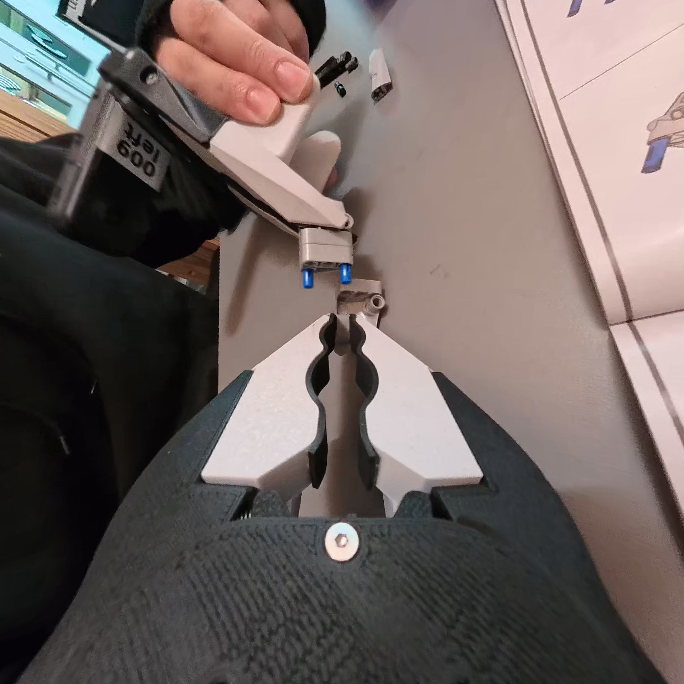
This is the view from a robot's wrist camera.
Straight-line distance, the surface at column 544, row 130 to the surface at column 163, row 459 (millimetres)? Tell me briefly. I get 175 mm.
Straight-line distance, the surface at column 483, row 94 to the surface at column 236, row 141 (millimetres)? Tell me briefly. I get 122 mm.
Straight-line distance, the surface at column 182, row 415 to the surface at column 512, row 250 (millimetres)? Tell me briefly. I get 292 mm.
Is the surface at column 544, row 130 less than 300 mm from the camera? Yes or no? Yes
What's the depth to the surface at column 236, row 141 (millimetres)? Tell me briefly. Depth: 120 mm.
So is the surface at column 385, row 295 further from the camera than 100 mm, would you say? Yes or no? Yes
